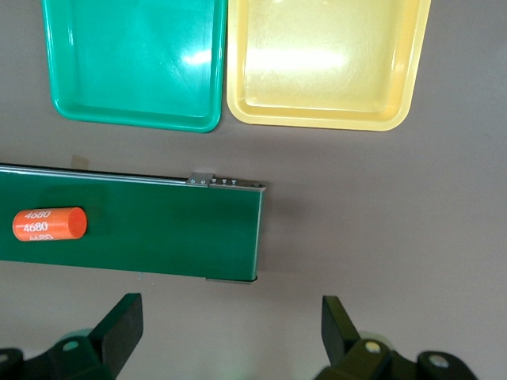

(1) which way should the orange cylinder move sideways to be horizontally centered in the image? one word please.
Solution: Right
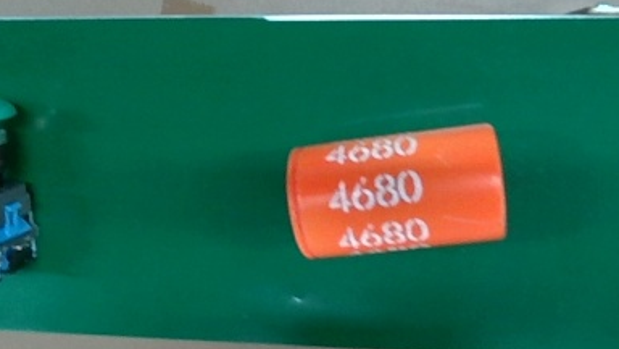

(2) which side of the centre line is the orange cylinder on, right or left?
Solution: Right
